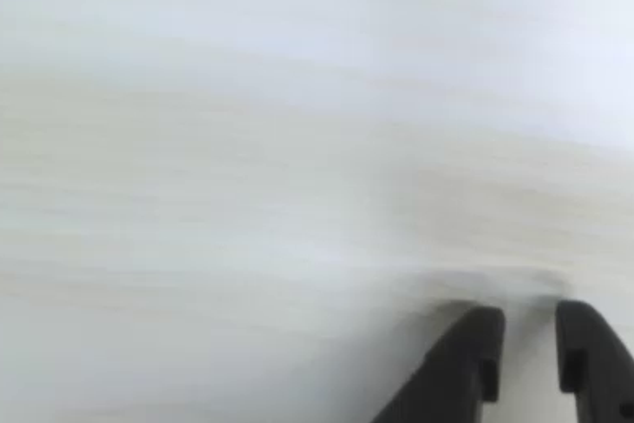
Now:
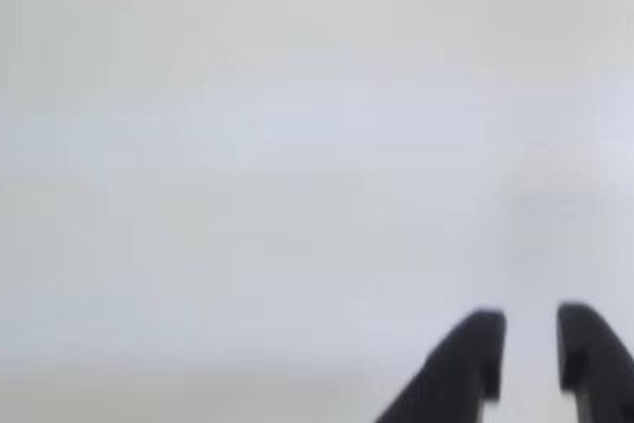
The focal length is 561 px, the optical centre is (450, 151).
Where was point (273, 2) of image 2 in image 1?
out of view
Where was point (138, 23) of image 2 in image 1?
out of view
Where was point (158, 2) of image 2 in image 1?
out of view
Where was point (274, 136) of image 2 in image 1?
out of view
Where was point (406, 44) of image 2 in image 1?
out of view
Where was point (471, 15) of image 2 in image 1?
out of view
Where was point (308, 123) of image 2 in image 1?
out of view
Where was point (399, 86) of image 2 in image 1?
out of view
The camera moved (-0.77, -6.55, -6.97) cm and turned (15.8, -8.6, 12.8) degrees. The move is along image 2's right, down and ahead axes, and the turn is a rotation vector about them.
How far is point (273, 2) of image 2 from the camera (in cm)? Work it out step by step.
Match in image 1: out of view, so can't triangulate
Estimated depth: about 23.5 cm
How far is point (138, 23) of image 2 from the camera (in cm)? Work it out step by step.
Match in image 1: out of view, so can't triangulate
Estimated depth: about 24.4 cm
